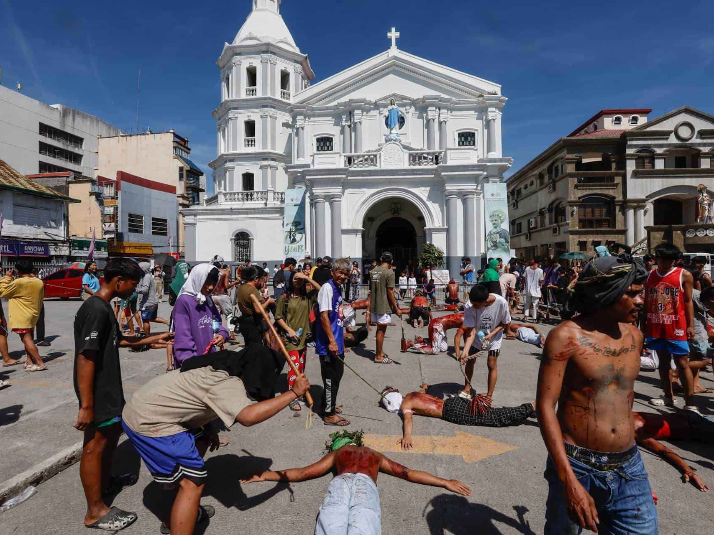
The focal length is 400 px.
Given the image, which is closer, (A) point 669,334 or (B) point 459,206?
(A) point 669,334

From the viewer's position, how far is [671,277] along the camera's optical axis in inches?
194

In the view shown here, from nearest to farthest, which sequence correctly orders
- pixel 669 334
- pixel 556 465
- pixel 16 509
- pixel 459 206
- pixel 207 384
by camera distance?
pixel 556 465 < pixel 207 384 < pixel 16 509 < pixel 669 334 < pixel 459 206

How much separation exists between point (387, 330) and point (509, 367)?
4123 mm

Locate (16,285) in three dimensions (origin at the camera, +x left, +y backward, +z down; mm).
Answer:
(5589, -6536, 298)

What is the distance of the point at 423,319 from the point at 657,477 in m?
7.41

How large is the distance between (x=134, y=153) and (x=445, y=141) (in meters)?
33.5

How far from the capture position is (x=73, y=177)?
3888cm

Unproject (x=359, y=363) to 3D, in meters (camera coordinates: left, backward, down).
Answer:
(-0.05, -7.18, 1.75)

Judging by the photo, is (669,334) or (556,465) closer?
(556,465)

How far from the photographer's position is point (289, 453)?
12.5 ft

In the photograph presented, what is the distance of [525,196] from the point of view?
4022cm

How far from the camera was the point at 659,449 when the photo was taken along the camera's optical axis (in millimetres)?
3446

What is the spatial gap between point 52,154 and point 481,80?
140ft

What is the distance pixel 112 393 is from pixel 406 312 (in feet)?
32.2

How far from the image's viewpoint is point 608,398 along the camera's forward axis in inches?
77.3

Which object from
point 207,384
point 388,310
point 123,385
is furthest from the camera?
point 388,310

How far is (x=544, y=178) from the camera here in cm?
3523

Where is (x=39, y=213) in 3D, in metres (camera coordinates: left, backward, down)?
(19.40, -24.29, -3.28)

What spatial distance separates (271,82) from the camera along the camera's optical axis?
29.3m

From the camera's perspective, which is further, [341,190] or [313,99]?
[313,99]

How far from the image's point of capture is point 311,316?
5340 mm

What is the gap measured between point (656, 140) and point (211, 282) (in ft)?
122
